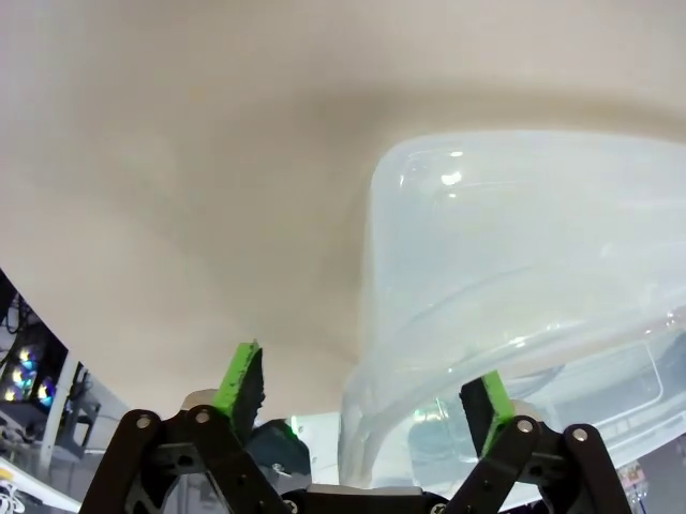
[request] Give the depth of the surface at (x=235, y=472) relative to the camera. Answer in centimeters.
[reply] Approximately 8.3 cm
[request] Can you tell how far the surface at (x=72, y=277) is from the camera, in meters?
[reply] Approximately 0.165 m
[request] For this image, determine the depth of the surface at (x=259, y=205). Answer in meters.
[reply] Approximately 0.149 m
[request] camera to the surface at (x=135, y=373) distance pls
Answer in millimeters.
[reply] Approximately 226 mm
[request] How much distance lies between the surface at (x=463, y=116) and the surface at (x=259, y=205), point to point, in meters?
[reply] Approximately 0.085 m
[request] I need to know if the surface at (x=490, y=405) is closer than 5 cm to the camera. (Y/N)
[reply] N
